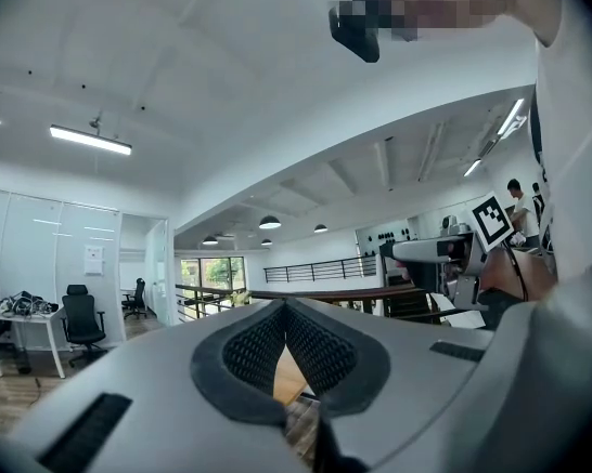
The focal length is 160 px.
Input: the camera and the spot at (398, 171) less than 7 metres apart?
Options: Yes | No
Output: Yes
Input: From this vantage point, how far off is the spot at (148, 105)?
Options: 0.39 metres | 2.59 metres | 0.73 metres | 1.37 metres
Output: 1.37 metres
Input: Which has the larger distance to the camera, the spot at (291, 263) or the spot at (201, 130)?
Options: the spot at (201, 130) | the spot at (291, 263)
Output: the spot at (291, 263)
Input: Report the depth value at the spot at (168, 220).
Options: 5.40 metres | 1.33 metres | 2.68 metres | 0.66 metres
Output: 2.68 metres
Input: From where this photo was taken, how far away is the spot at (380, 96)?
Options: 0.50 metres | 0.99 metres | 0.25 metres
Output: 0.99 metres
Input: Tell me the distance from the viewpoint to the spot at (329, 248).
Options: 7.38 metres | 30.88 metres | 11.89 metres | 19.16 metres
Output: 7.38 metres
